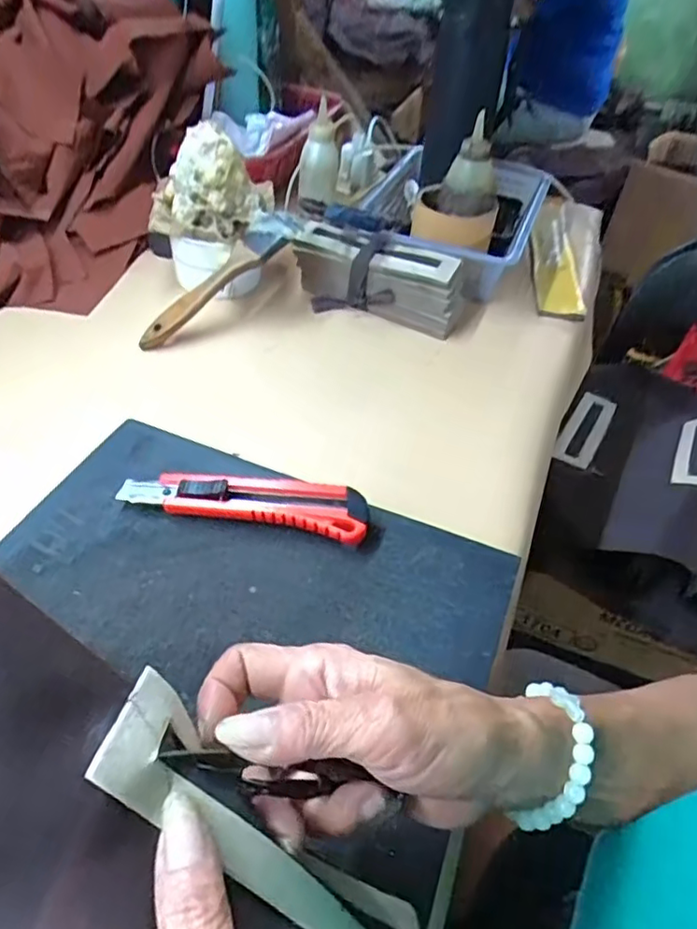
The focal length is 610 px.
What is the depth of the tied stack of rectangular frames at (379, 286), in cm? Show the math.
Edge pixels: (297, 257), (464, 299)
True size across the line of sight ≈ 16.5 cm
Size in the image = sqrt((464 - 297)^2 + (299 - 257)^2) = 172 px
Distance from the camera = focal length * true size / size in the image = 610 * 16.5 / 172 = 58.5 cm
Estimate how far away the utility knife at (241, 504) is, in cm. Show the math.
Edge pixels: (125, 480), (368, 523)
True size across the line of sight ≈ 15.7 cm
Size in the image = sqrt((368 - 125)^2 + (523 - 480)^2) = 247 px
Distance from the camera = focal length * true size / size in the image = 610 * 15.7 / 247 = 38.8 cm
